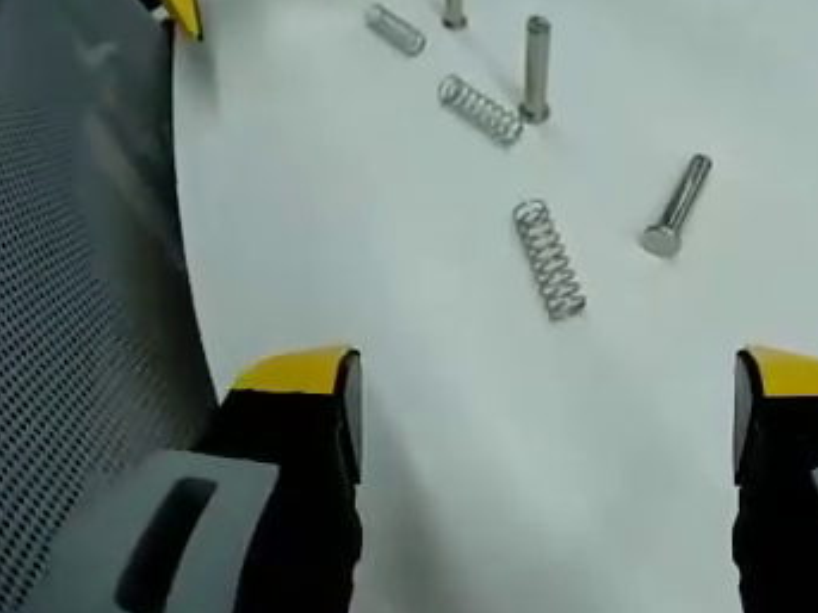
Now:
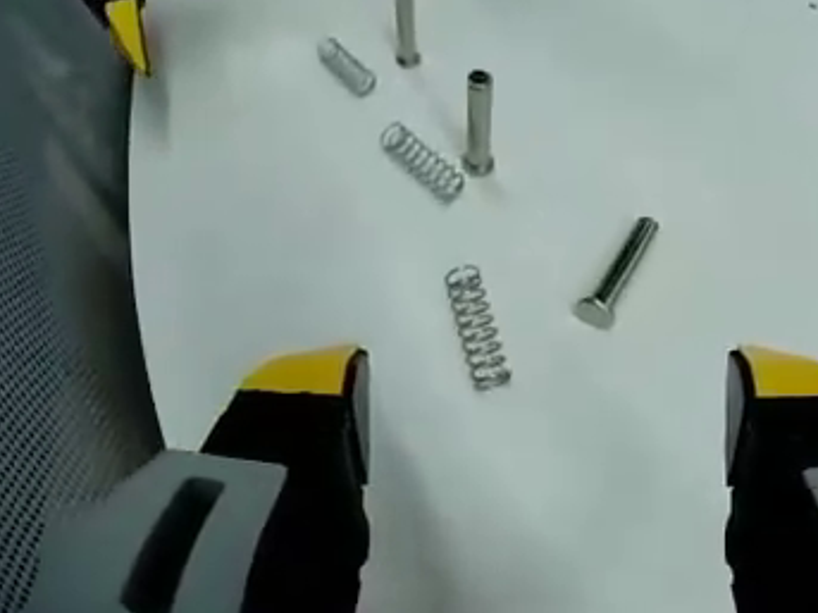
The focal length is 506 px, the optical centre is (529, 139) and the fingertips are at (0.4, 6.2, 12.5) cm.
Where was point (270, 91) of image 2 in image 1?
[320, 57]
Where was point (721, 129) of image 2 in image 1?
[759, 83]
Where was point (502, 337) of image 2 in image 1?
[573, 267]
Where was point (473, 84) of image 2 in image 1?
[532, 28]
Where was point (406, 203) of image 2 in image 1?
[464, 152]
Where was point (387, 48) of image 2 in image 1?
[433, 14]
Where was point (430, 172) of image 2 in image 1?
[489, 120]
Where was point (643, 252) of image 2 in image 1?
[700, 186]
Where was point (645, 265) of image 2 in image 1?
[702, 199]
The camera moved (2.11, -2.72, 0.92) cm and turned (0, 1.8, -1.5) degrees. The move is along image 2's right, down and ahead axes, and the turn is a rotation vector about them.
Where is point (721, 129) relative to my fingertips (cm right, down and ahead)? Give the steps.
In image 1: (759, 83)
Lens distortion: too large to triangulate
Estimated depth ≈ 29.6 cm
Right of the camera ≈ 11.8 cm
Down from the camera ≈ -0.6 cm
From the fingertips = (right, down, depth) - fingertips = (11.8, -0.6, 29.6) - (0.4, 6.2, 12.5) = (11.4, -6.8, 17.1) cm
Between the fingers? no
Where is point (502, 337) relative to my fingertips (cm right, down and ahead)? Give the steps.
In image 1: (573, 267)
Lens distortion: too large to triangulate
Estimated depth ≈ 19.5 cm
Right of the camera ≈ -1.1 cm
Down from the camera ≈ 8.1 cm
From the fingertips = (right, down, depth) - fingertips = (-1.1, 8.1, 19.5) - (0.4, 6.2, 12.5) = (-1.5, 1.9, 7.0) cm
Between the fingers? no
